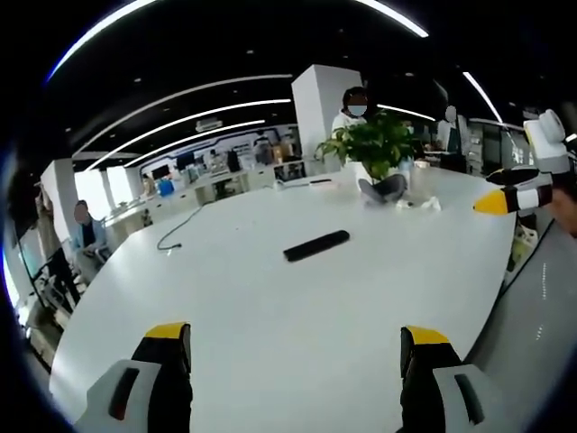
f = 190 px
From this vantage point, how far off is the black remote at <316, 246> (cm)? 39 cm
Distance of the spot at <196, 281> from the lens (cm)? 35 cm
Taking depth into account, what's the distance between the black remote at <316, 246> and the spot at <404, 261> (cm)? 18 cm
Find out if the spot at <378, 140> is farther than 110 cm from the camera no
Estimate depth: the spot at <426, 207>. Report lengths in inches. 20 in
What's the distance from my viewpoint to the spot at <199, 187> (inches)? 99 in
